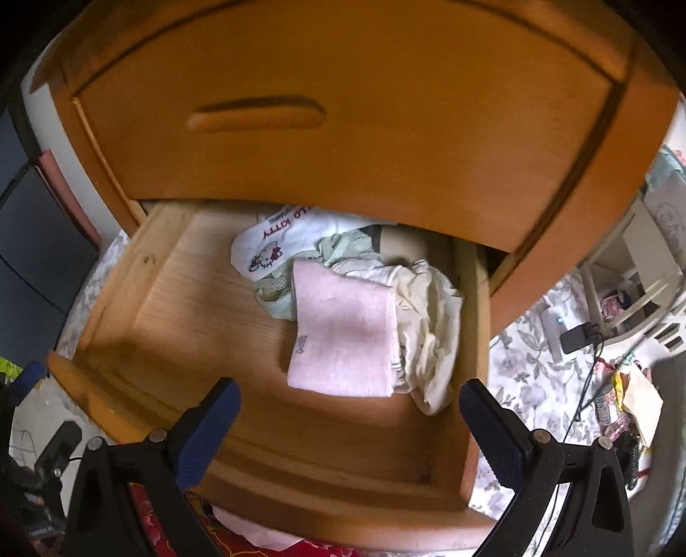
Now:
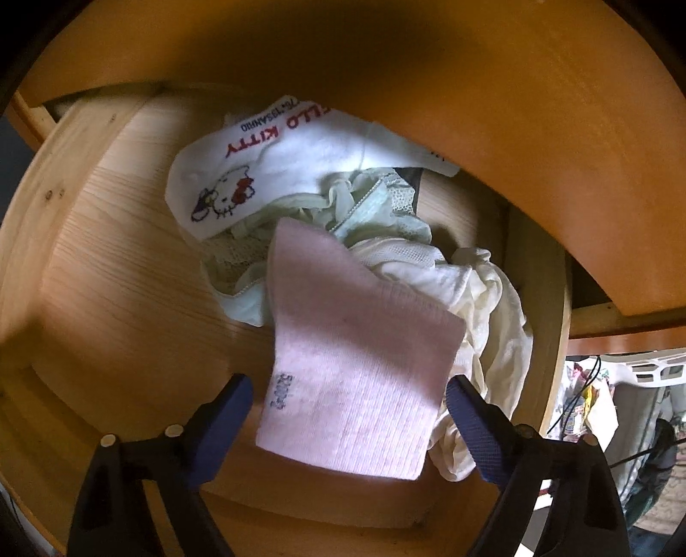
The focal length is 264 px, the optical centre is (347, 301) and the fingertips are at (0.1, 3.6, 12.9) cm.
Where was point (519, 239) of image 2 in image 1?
[458, 255]
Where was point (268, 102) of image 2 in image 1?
[280, 205]
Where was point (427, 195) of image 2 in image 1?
[387, 241]
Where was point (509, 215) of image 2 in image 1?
[452, 244]
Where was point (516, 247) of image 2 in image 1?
[457, 260]
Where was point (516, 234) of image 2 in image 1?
[457, 253]
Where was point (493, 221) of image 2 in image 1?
[442, 250]
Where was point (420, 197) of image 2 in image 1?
[381, 243]
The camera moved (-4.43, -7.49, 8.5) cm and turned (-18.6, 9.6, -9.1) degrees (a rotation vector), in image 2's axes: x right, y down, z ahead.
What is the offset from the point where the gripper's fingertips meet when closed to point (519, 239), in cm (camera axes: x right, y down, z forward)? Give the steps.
In image 1: (458, 255)
Lens distortion: too large to triangulate
Depth by eye ≈ 16.0 cm
Right of the camera ≈ 12.6 cm
Down from the camera ≈ -4.6 cm
From the fingertips = (right, down, depth) − fingertips = (12.6, -4.6, 16.0) − (0.1, 3.6, 12.9) = (12.5, -8.2, 3.1) cm
Between the fingers? no
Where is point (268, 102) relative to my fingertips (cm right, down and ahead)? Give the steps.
In image 1: (280, 205)
Lens distortion: too large to triangulate
Depth by eye ≈ 13.6 cm
Right of the camera ≈ -5.4 cm
Down from the camera ≈ -13.6 cm
From the fingertips = (right, down, depth) − fingertips = (-5.4, -13.6, 13.6) − (0.1, 3.6, 12.9) = (-5.5, -17.2, 0.7) cm
Between the fingers? no
